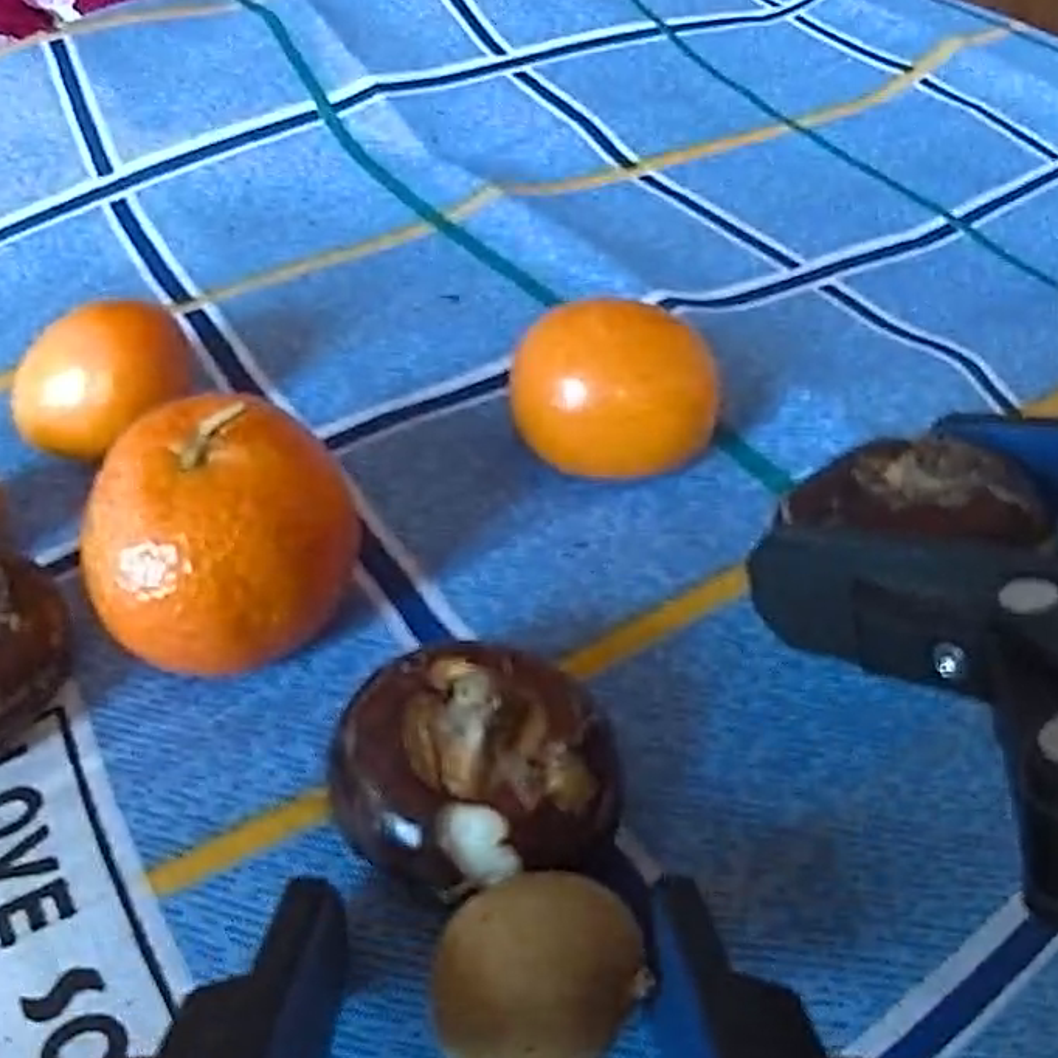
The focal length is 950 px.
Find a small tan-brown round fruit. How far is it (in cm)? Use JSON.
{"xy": [535, 975], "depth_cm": 10.3}
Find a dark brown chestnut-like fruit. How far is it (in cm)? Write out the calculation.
Position in the image: (467, 765)
Opposite edges: (331, 802), (609, 726)
Apparent size = √((609 − 331)² + (802 − 726)²) = 288 px
Actual size ≈ 3.8 cm
Depth = focal length × actual size ÷ apparent size = 950 × 3.8 ÷ 288 = 12.5 cm
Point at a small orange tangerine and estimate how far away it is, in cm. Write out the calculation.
Position in the image: (613, 387)
Opposite edges: (509, 389), (719, 389)
Apparent size = 719 − 509 = 210 px
Actual size ≈ 4.0 cm
Depth = focal length × actual size ÷ apparent size = 950 × 4.0 ÷ 210 = 18.1 cm
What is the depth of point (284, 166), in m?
0.276
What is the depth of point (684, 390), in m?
0.171
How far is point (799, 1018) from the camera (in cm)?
8.5
